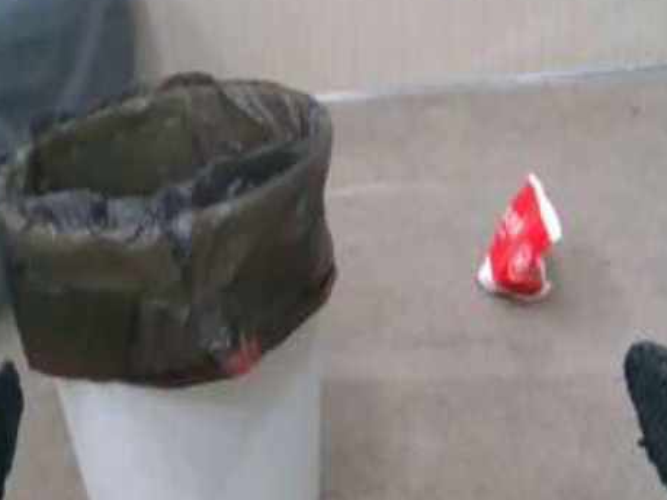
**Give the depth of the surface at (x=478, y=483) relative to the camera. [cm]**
The depth is 62.0 cm.

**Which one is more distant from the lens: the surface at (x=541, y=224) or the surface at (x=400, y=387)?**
My answer is the surface at (x=541, y=224).

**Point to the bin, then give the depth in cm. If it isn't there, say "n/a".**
(x=182, y=340), 42.7 cm

